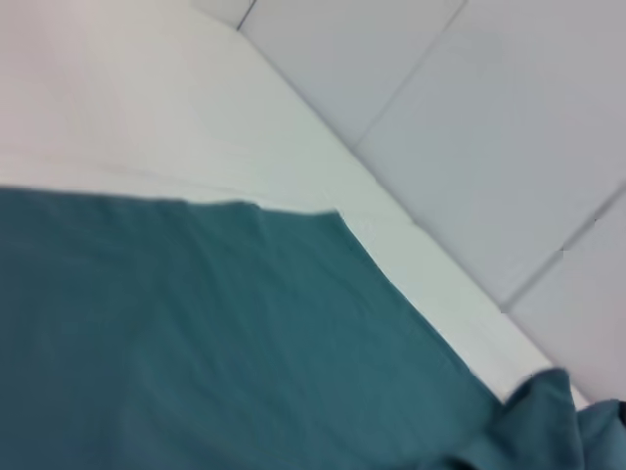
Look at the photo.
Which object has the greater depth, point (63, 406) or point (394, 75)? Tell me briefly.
Point (394, 75) is the farther one.
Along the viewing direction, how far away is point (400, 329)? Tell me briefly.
About 60.1 cm.
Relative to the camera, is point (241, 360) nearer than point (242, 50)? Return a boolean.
True
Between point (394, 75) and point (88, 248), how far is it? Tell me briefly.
The distance is about 79.7 cm.
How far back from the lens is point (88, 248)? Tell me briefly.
That's 39.0 cm.
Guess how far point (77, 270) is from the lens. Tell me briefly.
About 36.7 cm.
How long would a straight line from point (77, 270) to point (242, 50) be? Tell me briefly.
About 86.5 cm.
